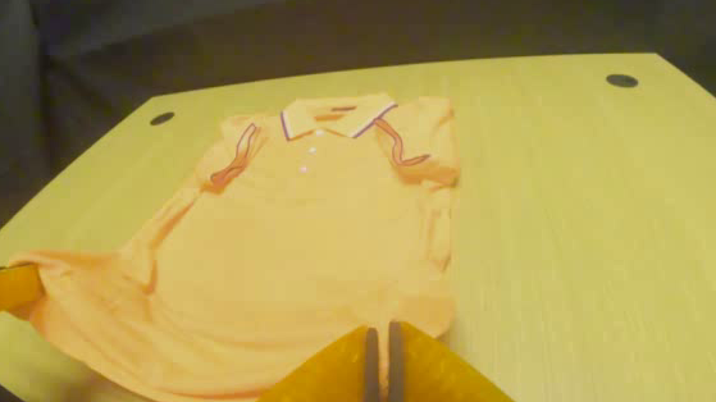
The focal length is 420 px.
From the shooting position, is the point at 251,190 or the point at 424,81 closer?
the point at 251,190

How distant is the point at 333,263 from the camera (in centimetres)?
35.7

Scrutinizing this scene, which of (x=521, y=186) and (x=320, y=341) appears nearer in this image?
(x=320, y=341)

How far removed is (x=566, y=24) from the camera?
59.8 cm

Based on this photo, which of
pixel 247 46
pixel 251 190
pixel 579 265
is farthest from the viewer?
pixel 247 46

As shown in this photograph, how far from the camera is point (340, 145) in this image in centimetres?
51.3

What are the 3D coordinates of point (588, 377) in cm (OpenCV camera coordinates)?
(15.2, 14.1, 22.1)

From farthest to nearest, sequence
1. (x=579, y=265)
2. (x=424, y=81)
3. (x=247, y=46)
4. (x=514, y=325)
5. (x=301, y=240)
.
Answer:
(x=247, y=46) → (x=424, y=81) → (x=301, y=240) → (x=579, y=265) → (x=514, y=325)

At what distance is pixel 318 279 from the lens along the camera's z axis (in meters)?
0.343

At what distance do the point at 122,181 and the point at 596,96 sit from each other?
0.722 meters

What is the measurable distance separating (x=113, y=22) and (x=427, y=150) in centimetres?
78.9

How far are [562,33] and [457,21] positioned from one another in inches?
7.82

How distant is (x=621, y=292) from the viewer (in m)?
0.266

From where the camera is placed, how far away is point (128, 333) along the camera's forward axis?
270 mm

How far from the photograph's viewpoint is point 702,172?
33.7 cm

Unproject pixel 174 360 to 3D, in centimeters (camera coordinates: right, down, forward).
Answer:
(-13.7, 13.9, 26.4)

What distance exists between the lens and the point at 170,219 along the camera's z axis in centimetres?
42.7

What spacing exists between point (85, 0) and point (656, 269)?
1.134 meters

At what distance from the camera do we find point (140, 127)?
70.7 centimetres

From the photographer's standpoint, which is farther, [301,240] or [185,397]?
[301,240]

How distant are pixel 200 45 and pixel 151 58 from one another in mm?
130

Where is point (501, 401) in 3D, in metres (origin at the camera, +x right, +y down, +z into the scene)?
(0.037, 0.063, 0.094)

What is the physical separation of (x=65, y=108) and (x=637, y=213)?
1172 mm
